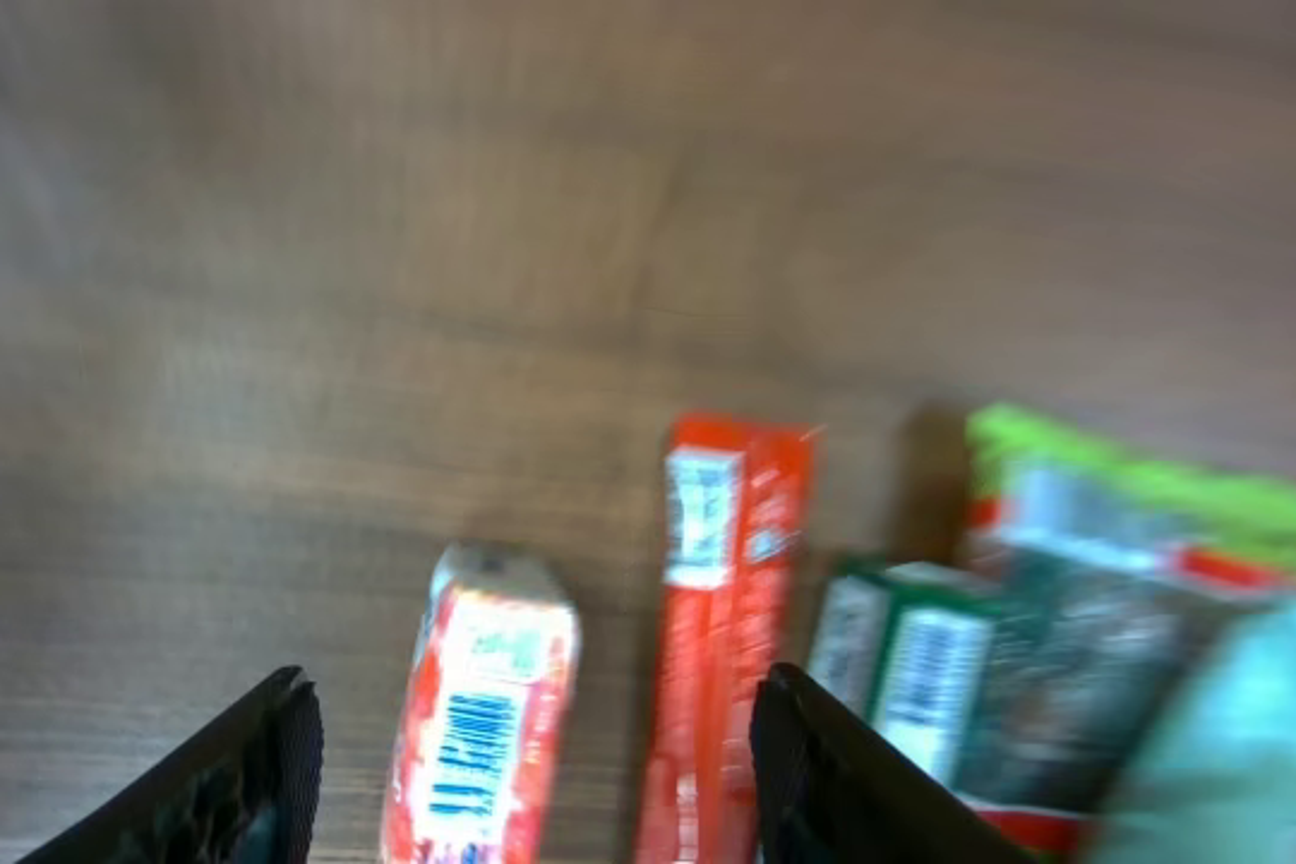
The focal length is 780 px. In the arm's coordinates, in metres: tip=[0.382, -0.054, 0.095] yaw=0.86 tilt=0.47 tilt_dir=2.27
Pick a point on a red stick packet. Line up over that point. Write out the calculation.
Red stick packet: pixel (740, 464)
Going straight down, the gripper lands at: (514, 616)
Offset right in the picture ≈ 0.058 m
Offset up in the picture ≈ 0.028 m
Picture right, in the arm's axes = (cos(yaw), sin(yaw)) = (cos(0.86), sin(0.86)) = (0.652, 0.758)
Picture up, in the arm's axes = (-sin(yaw), cos(yaw)) = (-0.758, 0.652)
Move = offset right × picture right + offset up × picture up = 0.058 × (0.652, 0.758) + 0.028 × (-0.758, 0.652) = (0.017, 0.062) m
Target = tip + move = (0.382, -0.054) + (0.017, 0.062) = (0.399, 0.008) m
Distance to move = √(0.017² + 0.062²) = 0.064 m
Lined up before moving (within 0.02 m)? 0.064 ≥ 0.02, so no
